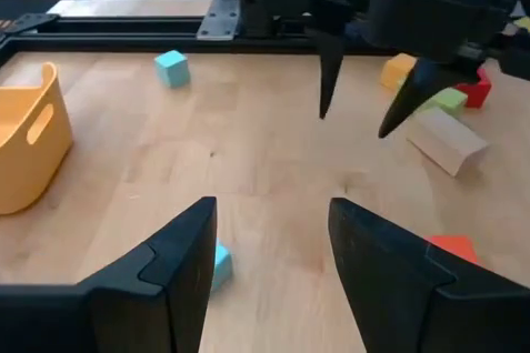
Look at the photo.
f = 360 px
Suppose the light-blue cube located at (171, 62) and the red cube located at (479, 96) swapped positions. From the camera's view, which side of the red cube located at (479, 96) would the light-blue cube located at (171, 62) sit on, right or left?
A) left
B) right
B
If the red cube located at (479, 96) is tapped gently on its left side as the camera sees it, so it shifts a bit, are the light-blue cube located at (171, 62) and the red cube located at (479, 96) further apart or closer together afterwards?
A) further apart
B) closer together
A
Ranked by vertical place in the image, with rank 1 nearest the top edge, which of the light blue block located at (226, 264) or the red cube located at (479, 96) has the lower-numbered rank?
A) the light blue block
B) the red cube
B
